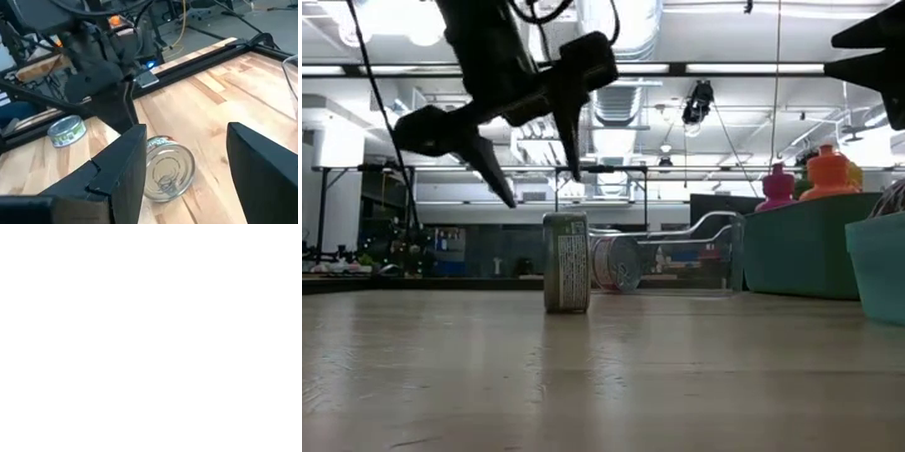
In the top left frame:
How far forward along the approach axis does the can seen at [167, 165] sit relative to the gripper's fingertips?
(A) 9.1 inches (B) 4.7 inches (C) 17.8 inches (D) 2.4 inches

A

